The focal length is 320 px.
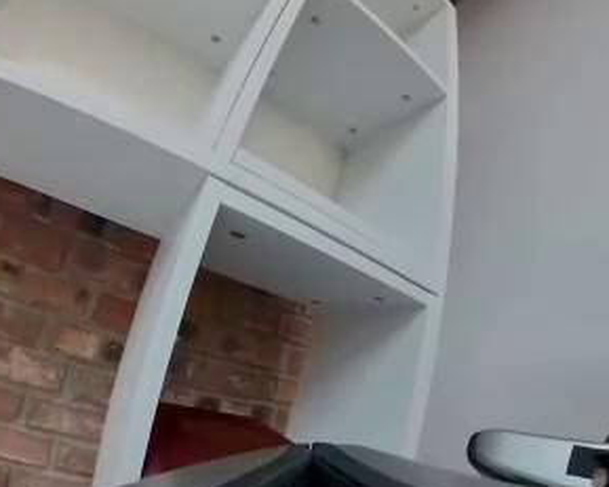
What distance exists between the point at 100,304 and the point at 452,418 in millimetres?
660

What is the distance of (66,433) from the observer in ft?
1.101

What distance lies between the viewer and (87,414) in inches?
14.15

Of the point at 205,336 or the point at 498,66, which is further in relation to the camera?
the point at 498,66

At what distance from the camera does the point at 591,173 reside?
512 millimetres

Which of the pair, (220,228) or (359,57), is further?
(359,57)

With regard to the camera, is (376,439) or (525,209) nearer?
(376,439)

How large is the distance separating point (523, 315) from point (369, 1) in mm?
702

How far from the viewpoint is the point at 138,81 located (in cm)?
43.2

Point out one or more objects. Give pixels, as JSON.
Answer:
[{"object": "book", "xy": [207, 435]}]

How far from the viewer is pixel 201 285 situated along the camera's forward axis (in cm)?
49.7

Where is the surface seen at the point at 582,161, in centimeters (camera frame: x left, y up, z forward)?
(-56.7, 18.9, 53.6)

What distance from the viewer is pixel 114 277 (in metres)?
0.426

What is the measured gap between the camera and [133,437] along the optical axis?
0.524 ft

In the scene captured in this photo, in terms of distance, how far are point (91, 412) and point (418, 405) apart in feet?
1.426

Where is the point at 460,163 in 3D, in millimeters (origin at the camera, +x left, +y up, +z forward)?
(-418, 225, 817)

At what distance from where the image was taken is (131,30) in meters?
0.434

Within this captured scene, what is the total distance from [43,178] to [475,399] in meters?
0.755
